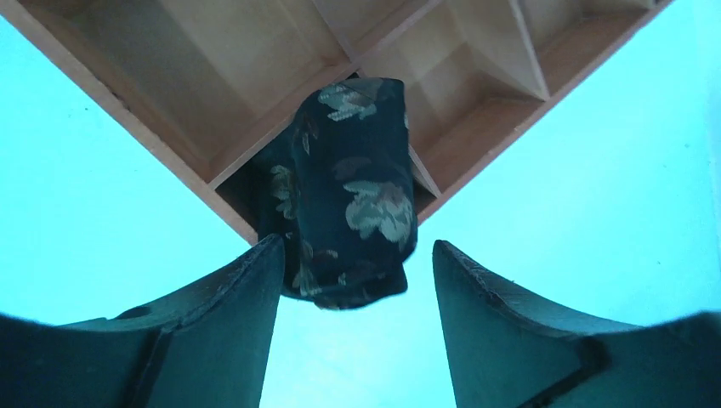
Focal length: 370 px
the fabric at (x=334, y=201) left/right from fingers ... Left by 0.8 centimeters.
camera range to the fabric at (x=334, y=201) ... 13.3 centimeters.
